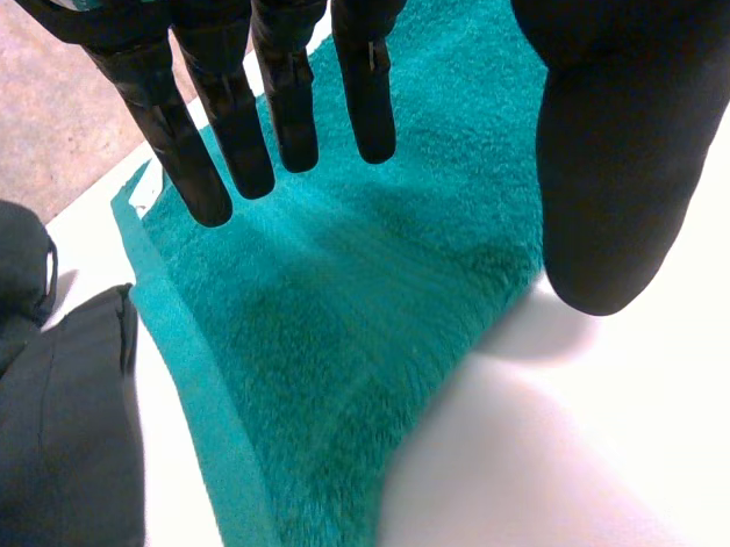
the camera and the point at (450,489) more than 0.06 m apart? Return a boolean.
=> true
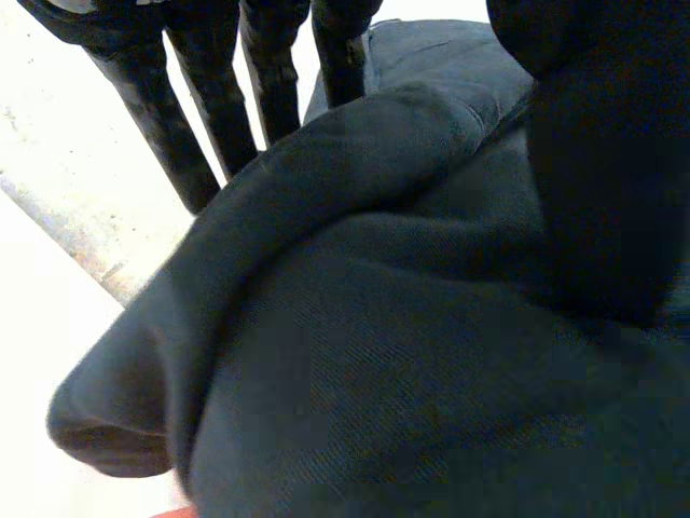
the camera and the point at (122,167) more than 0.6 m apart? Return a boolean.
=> false
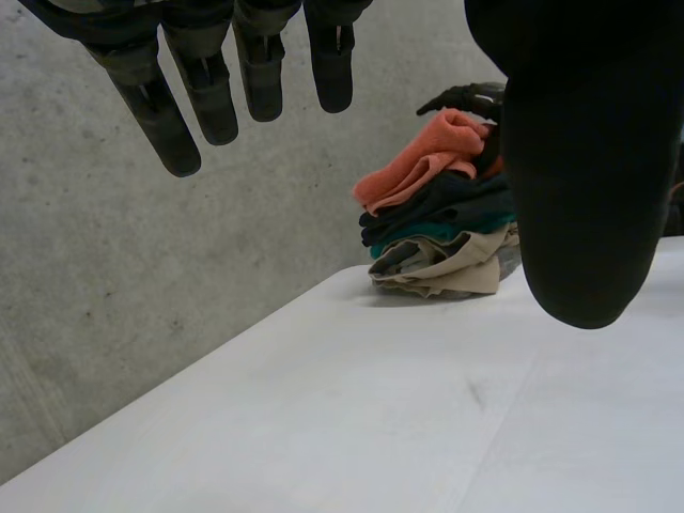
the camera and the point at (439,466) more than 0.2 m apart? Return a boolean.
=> true
